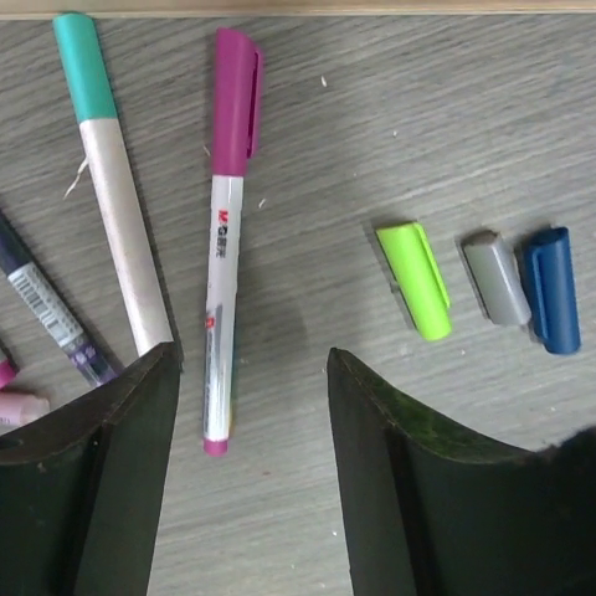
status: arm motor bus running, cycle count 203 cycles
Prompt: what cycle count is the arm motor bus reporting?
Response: it's reporting 203 cycles.

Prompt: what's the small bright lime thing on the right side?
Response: a pen cap

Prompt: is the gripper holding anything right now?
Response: no, its fingers are open and there's nothing gripped between them.

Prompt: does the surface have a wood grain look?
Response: yes, it does

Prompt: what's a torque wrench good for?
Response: it lets you tighten a bolt to a set torque so you don't over- or under-tighten it.

Prompt: Please, the length of the green cap at (416, 279)? Reply in plain English.
Response: I'd say 0.041 m.

